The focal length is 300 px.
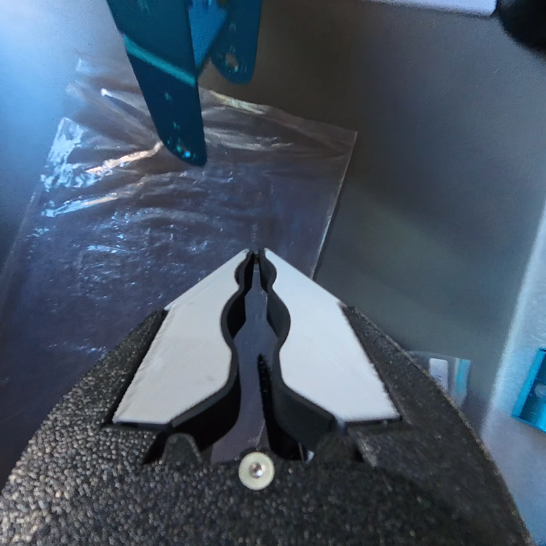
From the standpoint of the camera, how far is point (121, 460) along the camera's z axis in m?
0.05

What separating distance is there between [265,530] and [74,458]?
0.04 meters

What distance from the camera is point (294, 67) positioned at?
190mm

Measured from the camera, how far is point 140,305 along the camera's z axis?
0.17 m

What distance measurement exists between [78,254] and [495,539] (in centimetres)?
20.5

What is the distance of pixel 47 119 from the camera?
18.1 centimetres

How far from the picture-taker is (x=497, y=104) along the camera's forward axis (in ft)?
0.63

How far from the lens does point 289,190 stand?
183 mm

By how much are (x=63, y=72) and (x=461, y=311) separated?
285 millimetres

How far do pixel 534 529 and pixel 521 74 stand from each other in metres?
0.27

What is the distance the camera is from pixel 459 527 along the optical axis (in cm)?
4.5

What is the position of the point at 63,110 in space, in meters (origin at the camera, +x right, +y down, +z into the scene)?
(-0.131, -0.100, 0.181)

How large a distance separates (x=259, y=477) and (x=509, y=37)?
0.907 feet

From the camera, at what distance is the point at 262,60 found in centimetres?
19.0

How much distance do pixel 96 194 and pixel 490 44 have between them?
0.26 m

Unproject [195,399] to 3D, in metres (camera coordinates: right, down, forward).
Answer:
(-0.018, 0.029, 0.066)

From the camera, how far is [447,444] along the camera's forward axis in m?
0.06

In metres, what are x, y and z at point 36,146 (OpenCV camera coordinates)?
(-0.147, -0.077, 0.179)
